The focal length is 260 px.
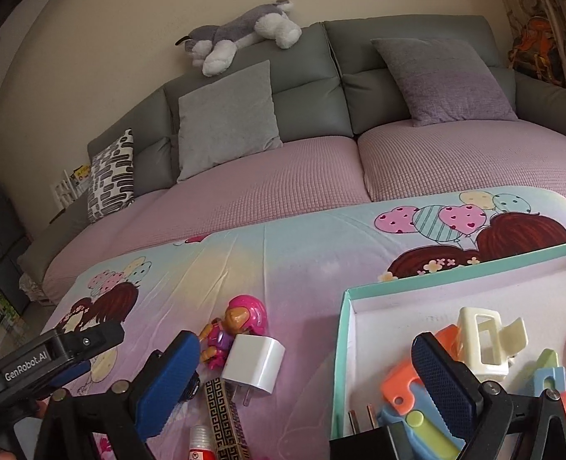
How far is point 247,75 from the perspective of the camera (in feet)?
2.724

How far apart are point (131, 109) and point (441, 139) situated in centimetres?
156.4

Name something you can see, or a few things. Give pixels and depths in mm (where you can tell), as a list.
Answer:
- gold-patterned case [227, 421]: 146 mm
- teal-rimmed box [344, 338]: 166 mm
- white charger [254, 363]: 173 mm
- purple seat cover [257, 189]: 545 mm
- black charger [374, 454]: 81 mm
- plush husky [240, 32]

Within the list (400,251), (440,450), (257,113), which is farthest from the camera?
(257,113)

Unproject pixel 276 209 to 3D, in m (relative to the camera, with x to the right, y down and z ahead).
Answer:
(-0.011, -0.037, 0.464)

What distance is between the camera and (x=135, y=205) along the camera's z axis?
0.971 metres

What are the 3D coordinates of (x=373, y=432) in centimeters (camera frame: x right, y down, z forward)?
(4.3, 9.9, 9.0)

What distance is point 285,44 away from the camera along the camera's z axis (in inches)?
31.70

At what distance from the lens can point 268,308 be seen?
246mm

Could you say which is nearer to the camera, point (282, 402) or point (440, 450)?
point (440, 450)

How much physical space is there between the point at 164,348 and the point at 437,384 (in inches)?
10.63

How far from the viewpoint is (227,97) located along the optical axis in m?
0.827

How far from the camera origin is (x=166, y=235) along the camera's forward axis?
0.542m

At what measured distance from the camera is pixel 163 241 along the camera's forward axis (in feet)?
1.735

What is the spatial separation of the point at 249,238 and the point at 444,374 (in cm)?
33.0

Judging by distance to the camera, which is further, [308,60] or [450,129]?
[308,60]

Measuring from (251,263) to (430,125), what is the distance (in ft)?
2.084

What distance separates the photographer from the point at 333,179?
49.1 cm
